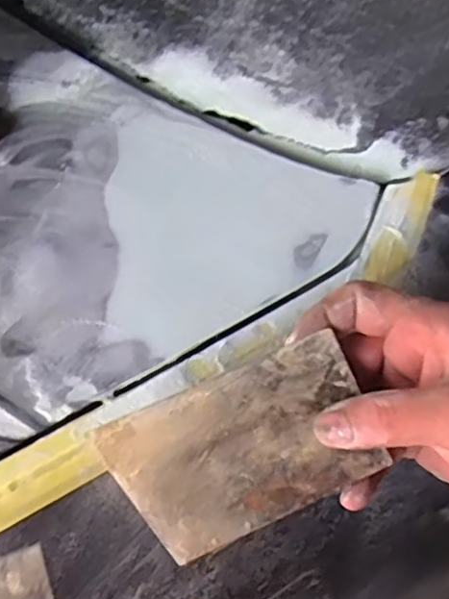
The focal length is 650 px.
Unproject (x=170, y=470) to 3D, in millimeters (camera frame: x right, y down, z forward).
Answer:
(-26, 82, 304)

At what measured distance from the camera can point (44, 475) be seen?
1.075 ft

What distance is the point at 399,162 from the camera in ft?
1.371

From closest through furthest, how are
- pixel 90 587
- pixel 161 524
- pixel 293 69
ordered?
pixel 161 524, pixel 90 587, pixel 293 69

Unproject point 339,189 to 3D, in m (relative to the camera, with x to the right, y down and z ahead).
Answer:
(0.071, -0.067, 0.401)

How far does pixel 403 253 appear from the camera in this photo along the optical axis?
39.3 cm

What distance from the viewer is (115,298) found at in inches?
14.37

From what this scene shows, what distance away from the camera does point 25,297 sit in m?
0.362

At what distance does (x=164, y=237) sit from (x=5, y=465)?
0.154 meters

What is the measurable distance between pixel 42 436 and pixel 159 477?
7.2 cm

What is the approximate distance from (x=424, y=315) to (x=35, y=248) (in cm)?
21.9

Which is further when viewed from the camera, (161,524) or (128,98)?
(128,98)

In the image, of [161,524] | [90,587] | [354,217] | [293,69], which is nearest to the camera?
[161,524]

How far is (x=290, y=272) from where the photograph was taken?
379 mm

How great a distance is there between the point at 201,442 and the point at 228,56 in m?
0.267

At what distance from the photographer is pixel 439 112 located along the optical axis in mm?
419

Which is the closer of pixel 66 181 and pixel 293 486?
pixel 293 486

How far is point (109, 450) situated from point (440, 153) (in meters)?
0.276

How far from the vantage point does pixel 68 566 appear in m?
0.332

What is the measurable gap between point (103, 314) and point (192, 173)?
10.5 cm

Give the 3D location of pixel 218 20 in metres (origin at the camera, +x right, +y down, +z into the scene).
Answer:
(-0.004, -0.187, 0.447)

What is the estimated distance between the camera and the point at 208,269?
0.374 m

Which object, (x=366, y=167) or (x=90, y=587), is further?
(x=366, y=167)
